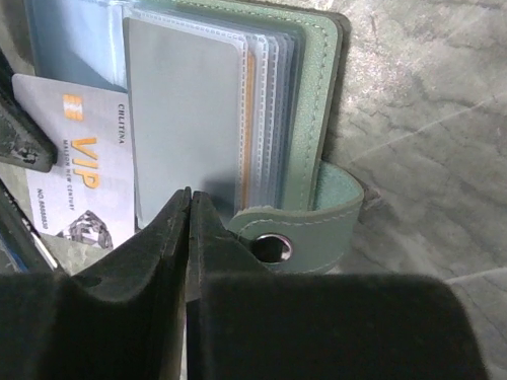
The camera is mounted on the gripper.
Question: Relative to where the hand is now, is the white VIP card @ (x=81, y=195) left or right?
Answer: left

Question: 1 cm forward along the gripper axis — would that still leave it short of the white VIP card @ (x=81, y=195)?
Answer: yes

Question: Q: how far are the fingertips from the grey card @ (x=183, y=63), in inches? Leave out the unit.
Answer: 1.8

